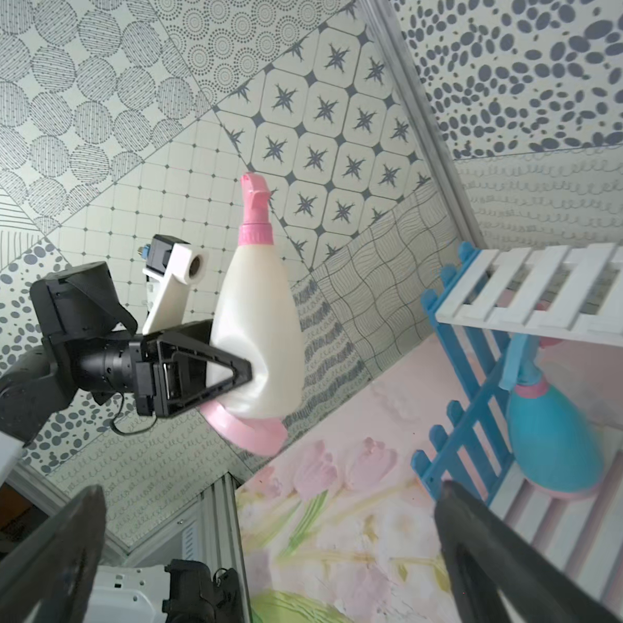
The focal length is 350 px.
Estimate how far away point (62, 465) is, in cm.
72.1
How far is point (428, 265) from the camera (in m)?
0.778
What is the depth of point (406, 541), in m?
0.486
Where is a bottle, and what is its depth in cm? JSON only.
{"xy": [255, 323], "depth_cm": 28.7}
